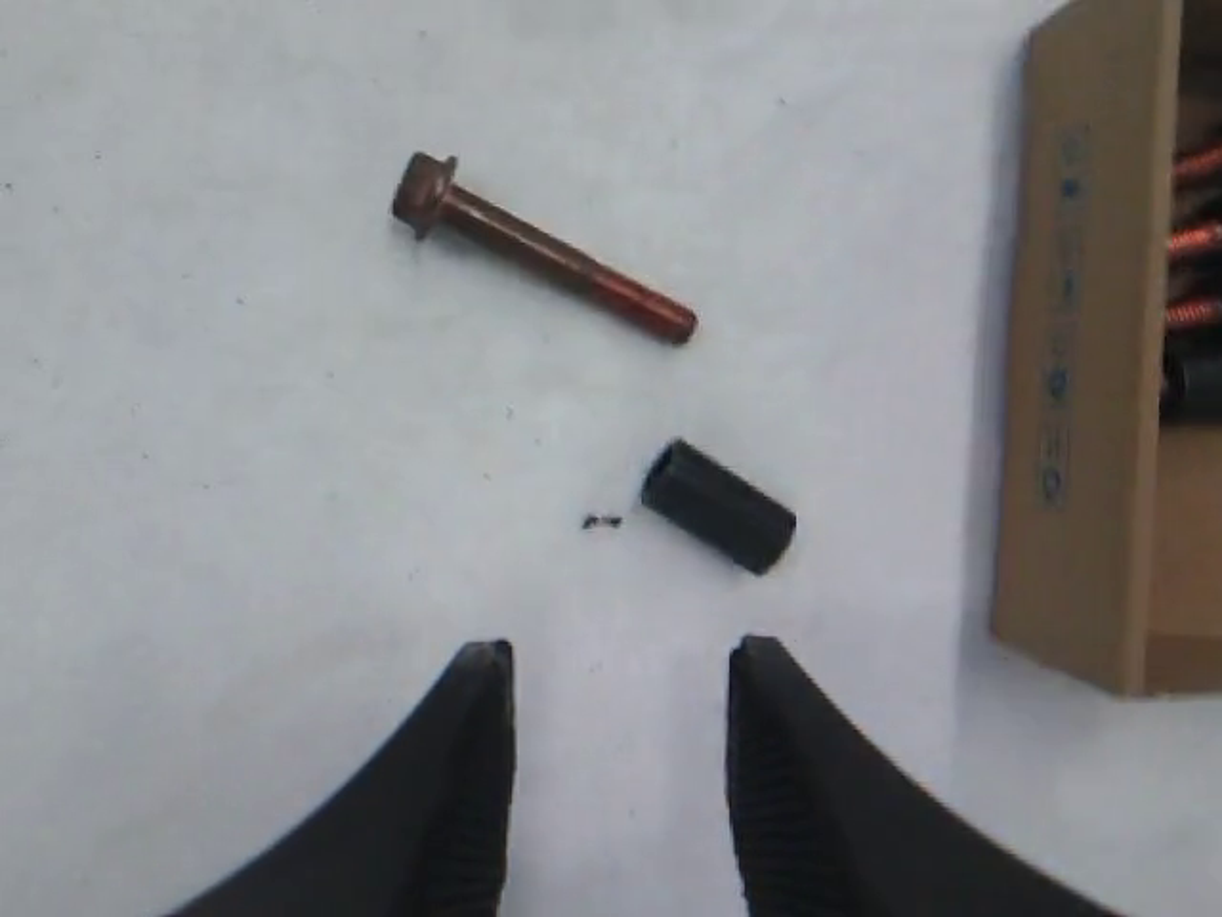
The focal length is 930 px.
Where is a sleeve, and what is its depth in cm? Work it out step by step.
Position in the image: (716, 507)
Edge pixels: (651, 465), (784, 551)
Apparent size = √((784 − 651)² + (551 − 465)²) = 158 px
Real size ≈ 3.7 cm
Distance from the camera = focal length × real size ÷ apparent size = 930 × 3.7 ÷ 158 = 21.8 cm
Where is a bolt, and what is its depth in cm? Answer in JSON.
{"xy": [543, 251], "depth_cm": 21.2}
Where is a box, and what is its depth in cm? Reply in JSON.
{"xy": [1079, 381], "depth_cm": 20.7}
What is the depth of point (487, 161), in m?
0.215
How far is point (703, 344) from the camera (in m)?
0.224
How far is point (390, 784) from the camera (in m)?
0.083
